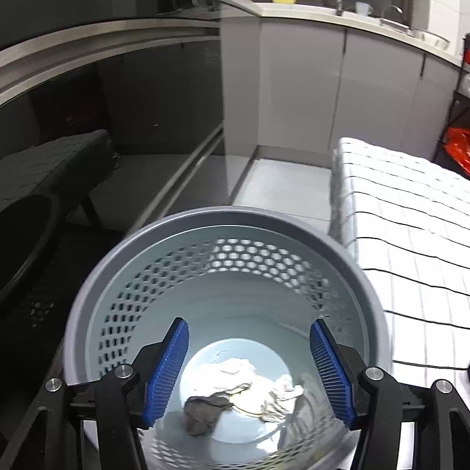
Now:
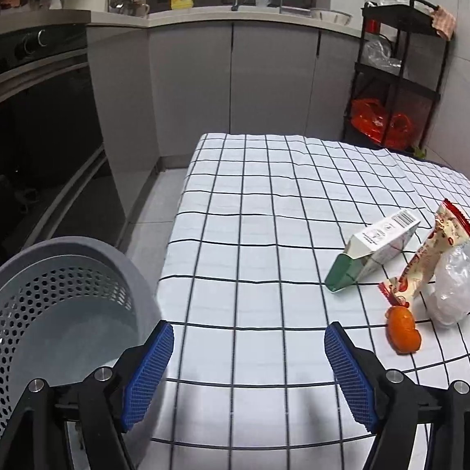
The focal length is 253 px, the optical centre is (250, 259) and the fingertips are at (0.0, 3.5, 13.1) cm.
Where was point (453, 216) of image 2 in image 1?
out of view
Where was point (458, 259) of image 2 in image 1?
out of view
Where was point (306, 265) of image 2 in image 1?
[458, 278]
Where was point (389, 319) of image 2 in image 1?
out of view
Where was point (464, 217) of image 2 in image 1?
out of view
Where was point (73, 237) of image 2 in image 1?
[263, 211]
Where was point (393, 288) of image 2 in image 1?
out of view
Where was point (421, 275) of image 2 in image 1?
out of view
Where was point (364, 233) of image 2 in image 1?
out of view
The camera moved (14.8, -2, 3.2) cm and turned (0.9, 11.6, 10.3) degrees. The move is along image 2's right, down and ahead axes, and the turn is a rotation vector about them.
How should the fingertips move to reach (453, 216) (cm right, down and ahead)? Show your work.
Match in image 1: out of view, so can't triangulate
Depth by eye ~ 17.4 cm
Right of the camera ~ 18.7 cm
Down from the camera ~ -3.9 cm
Offset = (right, down, depth) - fingertips = (18.7, -3.9, 17.4) - (0.0, 3.5, 13.1) = (18.7, -7.4, 4.3) cm
Between the fingers? no
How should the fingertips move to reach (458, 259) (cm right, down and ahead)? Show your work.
Match in image 1: out of view, so can't triangulate
Depth by eye ~ 15.9 cm
Right of the camera ~ 17.6 cm
Down from the camera ~ 0.0 cm
Offset = (right, down, depth) - fingertips = (17.6, 0.0, 15.9) - (0.0, 3.5, 13.1) = (17.6, -3.5, 2.8) cm
Between the fingers? no
